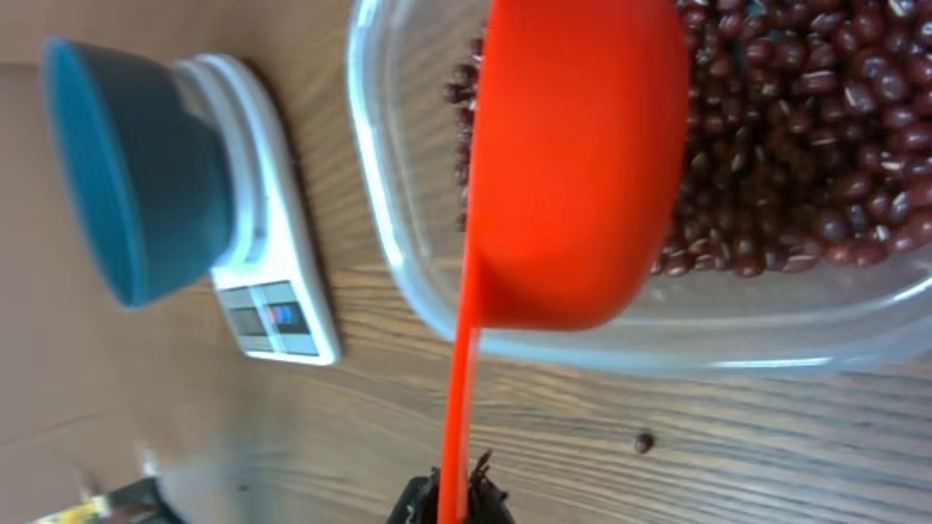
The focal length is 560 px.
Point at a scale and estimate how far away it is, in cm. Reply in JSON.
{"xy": [267, 275], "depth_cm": 38.4}
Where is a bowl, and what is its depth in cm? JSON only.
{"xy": [140, 152], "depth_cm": 29.1}
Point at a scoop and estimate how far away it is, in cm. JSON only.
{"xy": [584, 70], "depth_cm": 8.7}
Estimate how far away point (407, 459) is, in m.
0.351
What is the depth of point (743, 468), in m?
0.188
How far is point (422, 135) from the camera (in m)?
0.178
